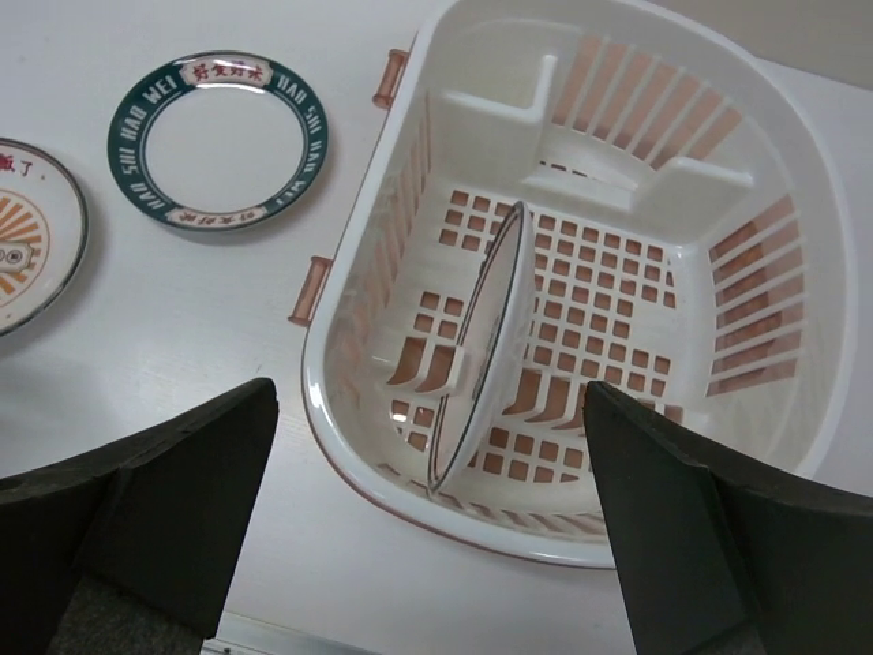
| the blue-rimmed plate at [220, 135] z-depth | 51 centimeters |
| the blue-rimmed plate at [220, 135] breadth | 20 centimeters |
| the dish rack at [679, 190] camera depth | 46 centimeters |
| est. distance the patterned white plate at [44, 214] to the dish rack at [679, 190] | 56 centimeters |
